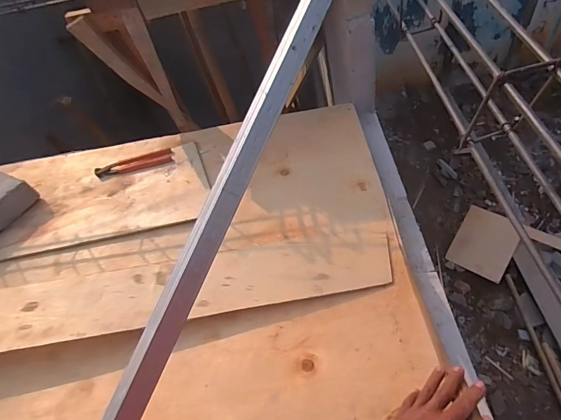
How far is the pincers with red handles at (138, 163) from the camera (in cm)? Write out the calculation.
Edge pixels: (94, 175), (173, 154)
Actual size ≈ 24.6 cm
Size in the image = √((173 − 94)² + (175 − 154)²) = 82 px
Focal length ≈ 370 px
Distance = focal length × actual size ÷ size in the image = 370 × 24.6 ÷ 82 = 111.0 cm
